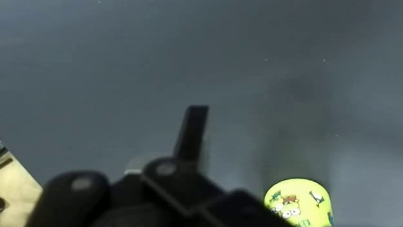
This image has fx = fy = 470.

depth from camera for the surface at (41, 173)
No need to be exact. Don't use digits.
Sixty-four centimetres
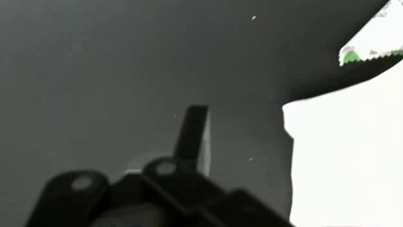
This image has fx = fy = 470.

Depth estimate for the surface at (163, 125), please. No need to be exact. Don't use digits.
Thirty centimetres
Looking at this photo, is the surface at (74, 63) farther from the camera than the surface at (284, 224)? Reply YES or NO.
YES
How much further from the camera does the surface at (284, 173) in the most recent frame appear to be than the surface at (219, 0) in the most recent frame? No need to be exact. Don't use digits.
Six centimetres
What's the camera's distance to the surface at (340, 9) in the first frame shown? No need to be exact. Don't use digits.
Forty-four centimetres
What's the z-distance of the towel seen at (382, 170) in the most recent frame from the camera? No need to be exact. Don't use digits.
Twenty-nine centimetres
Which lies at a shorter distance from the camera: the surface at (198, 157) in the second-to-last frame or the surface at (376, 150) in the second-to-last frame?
The surface at (198, 157) in the second-to-last frame
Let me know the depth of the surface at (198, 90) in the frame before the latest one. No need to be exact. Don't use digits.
Fifty-three centimetres
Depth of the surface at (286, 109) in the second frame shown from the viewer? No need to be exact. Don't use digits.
Twenty-eight centimetres
